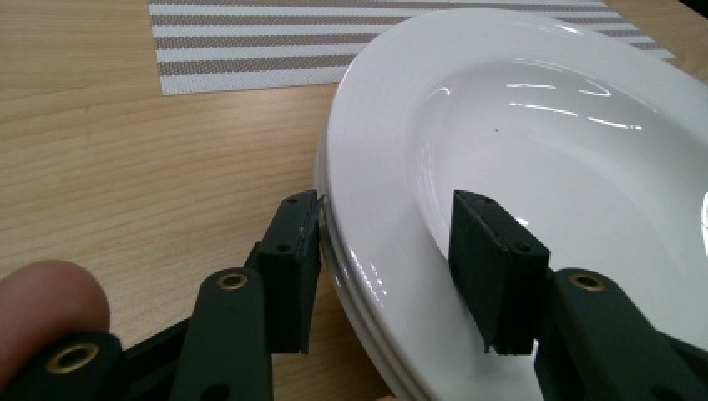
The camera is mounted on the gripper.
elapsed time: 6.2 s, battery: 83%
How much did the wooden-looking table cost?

The photo can't tell me that.

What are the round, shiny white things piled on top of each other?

They are a stack of plates.

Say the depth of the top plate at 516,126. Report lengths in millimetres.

177

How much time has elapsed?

6.2 s

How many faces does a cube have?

Six faces

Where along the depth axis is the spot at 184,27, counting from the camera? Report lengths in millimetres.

207

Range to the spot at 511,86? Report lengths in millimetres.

174

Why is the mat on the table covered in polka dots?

The mat actually has stripes, not polka dots.

